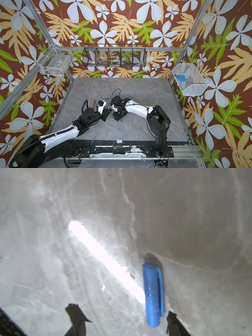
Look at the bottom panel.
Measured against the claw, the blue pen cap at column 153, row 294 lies right.
